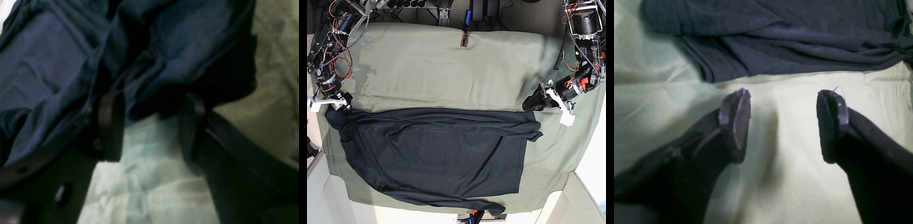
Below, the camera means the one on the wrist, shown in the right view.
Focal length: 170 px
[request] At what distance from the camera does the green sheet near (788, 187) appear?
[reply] That's 0.16 metres.
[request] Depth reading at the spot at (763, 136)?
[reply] Looks like 0.15 metres.
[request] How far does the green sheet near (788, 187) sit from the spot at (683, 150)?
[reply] They're about 0.12 metres apart.
